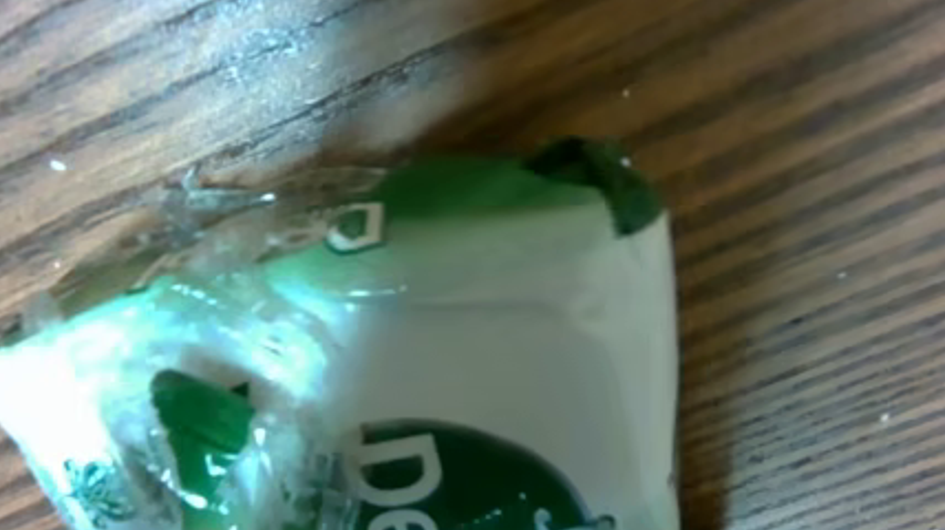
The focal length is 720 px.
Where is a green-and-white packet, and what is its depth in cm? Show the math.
Position in the image: (338, 427)
Endpoints: (32, 467), (671, 425)
Span in pixels = sqrt((671 - 32)^2 + (467 - 425)^2) = 640 px
Real span: about 5.6 cm
Distance = focal length * real span / span in pixels = 720 * 5.6 / 640 = 6.3 cm
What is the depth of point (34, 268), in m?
0.078
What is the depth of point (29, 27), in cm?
6.7
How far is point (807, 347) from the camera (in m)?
0.083
